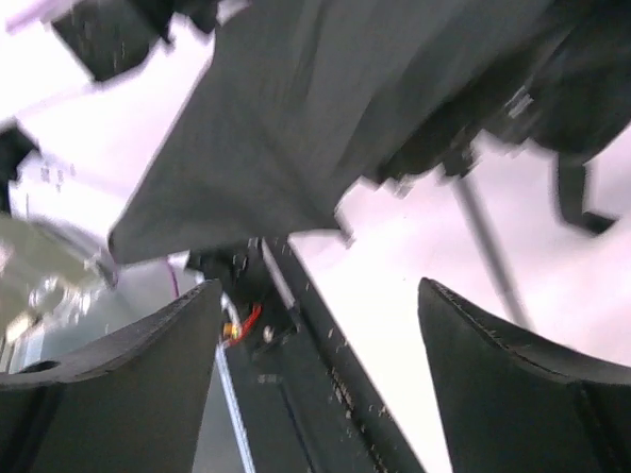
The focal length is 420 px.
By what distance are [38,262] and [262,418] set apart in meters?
0.528

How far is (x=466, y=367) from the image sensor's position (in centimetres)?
10.7

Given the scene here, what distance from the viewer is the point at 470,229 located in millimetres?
509

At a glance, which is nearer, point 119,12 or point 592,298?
point 119,12

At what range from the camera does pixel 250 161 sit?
0.218 m

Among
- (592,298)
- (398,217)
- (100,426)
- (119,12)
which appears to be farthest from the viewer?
(398,217)

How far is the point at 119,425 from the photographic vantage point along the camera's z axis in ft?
0.252

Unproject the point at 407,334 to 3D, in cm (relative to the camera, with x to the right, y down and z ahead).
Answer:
(10.1, 10.8, 46.0)

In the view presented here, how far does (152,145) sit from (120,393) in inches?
29.69

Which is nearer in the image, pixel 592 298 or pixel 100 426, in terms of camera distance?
pixel 100 426

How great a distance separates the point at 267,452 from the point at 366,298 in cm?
20.6

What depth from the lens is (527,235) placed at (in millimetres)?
468

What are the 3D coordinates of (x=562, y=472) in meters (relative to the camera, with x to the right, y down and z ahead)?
(0.041, 0.039, 0.067)

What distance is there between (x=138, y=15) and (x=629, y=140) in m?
0.531

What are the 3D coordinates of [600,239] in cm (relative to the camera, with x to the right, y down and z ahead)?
(29.9, 0.3, 42.6)

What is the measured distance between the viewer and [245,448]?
453mm

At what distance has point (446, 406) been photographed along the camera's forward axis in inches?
4.82

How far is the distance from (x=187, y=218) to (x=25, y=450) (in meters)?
0.217

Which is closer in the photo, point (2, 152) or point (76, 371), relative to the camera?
point (76, 371)

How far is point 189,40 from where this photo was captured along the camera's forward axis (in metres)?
0.672

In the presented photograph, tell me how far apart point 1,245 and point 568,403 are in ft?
2.704

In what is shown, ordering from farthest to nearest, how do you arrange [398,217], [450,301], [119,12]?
1. [398,217]
2. [119,12]
3. [450,301]

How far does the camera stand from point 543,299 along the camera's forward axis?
1.364 ft
